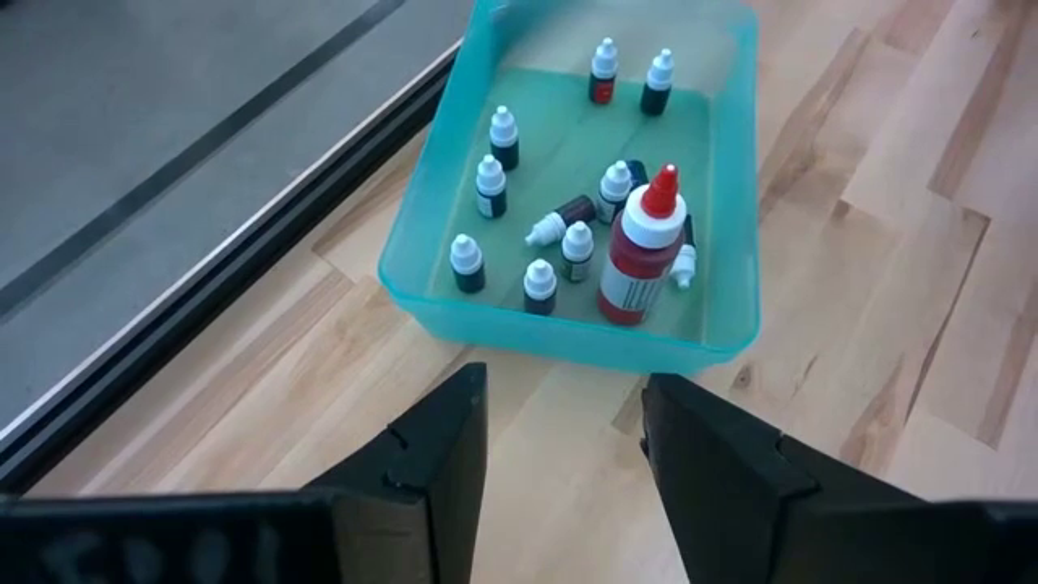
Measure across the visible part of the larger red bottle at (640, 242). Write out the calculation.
True span ≈ 3.2 cm
Edge pixels: (612, 236), (678, 252)
Span in the image = √((678 − 612)² + (252 − 236)²) = 68 px
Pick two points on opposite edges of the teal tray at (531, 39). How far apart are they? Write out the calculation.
True span ≈ 19.0 cm
Edge pixels: (409, 186), (754, 186)
Span in the image = 754 − 409 = 345 px
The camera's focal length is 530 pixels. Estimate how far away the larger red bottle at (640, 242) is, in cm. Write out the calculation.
Distance = focal length × true span / span in the image = 530 × 3.2 / 68 = 24.9 cm
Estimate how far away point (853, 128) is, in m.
0.384
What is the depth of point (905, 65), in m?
0.414
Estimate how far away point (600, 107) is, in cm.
39.7
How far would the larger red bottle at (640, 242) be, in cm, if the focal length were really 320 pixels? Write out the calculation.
Distance = focal length × true span / span in the image = 320 × 3.2 / 68 = 15.1 cm
